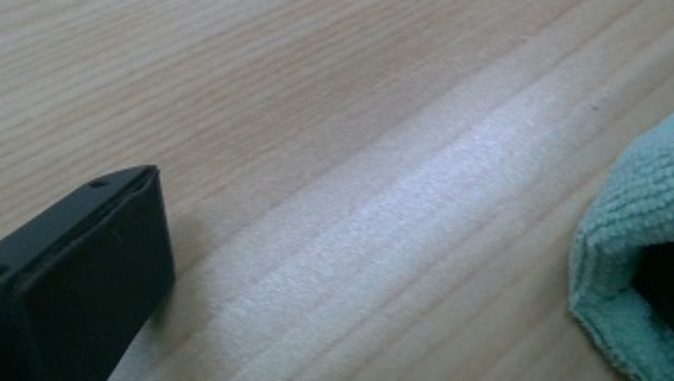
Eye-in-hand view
farther item, the surface at (180, 362) vs the surface at (90, 369) ... the surface at (180, 362)
less depth (the surface at (221, 170) vs the surface at (647, 277)) ... the surface at (647, 277)
camera-to-surface at (54, 135) distance ... 11.2 cm
